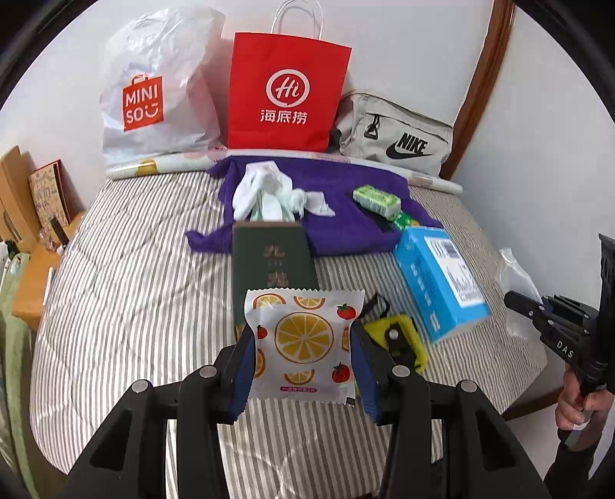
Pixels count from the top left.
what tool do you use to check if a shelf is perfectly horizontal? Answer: a spirit level
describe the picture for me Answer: a gripper holds a packet with fruit pictures over a striped cloth, with boxes, a purple cloth and several bags laid out behind it and another gripper off to the right.
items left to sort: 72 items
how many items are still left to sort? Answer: there are 72 items left to sort.
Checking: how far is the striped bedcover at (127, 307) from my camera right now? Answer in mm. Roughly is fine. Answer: 218
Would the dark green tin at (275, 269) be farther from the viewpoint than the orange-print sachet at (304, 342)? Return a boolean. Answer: true
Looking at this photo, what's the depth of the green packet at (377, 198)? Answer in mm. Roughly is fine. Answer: 365
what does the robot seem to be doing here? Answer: it's holding a fruit-print packet between its gripper fingers, probably picking it up or moving it.
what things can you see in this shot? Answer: there are a few shopping bags, a purple cloth, a white cloth, a dark green box, a blue and white box, a green packet, a fruit-print packet, something yellow and black, and robot grippers.
